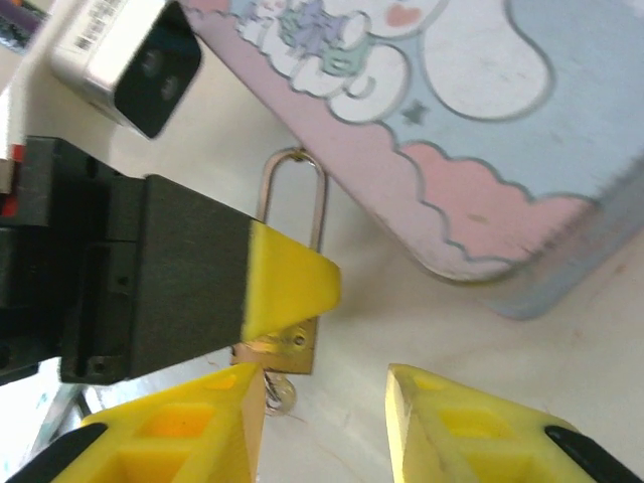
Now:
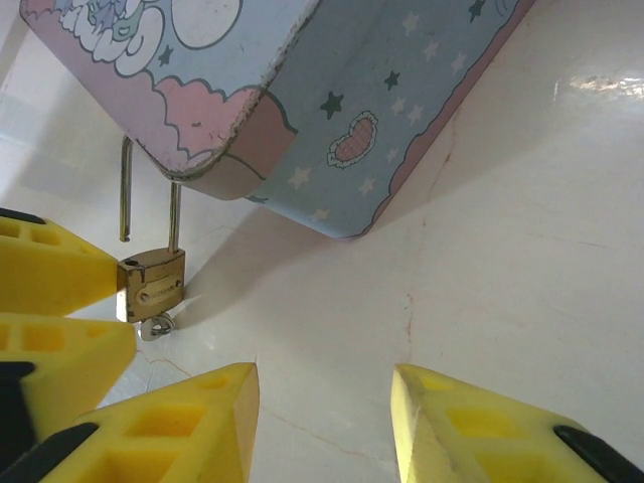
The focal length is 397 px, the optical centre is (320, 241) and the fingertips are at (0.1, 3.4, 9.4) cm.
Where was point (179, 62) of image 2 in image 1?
[441, 128]
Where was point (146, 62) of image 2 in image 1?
[381, 113]
